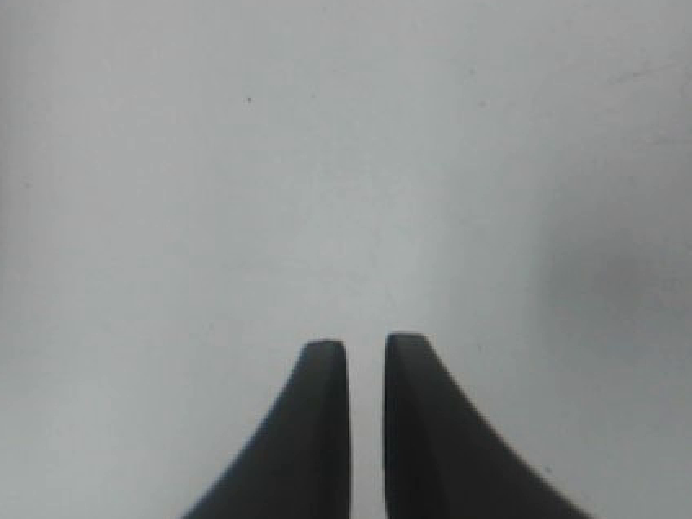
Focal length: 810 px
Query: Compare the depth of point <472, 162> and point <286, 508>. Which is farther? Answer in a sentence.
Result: Of the two, point <472, 162> and point <286, 508>, the farther is point <472, 162>.
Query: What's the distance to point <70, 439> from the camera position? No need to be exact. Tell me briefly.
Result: The camera depth at point <70, 439> is 26 centimeters.
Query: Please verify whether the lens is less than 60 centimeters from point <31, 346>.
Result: yep
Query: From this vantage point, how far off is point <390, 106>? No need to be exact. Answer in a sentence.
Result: The distance from the camera to point <390, 106> comes out to 22 centimeters.
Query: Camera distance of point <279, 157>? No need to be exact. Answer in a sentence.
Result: Relative to the camera, point <279, 157> sits at a depth of 23 centimeters.
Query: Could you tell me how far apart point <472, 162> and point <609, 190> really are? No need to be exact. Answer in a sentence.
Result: The vector from point <472, 162> to point <609, 190> has a length of 4 centimeters.
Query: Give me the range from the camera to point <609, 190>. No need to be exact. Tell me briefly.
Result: In camera coordinates, point <609, 190> has a depth of 21 centimeters.
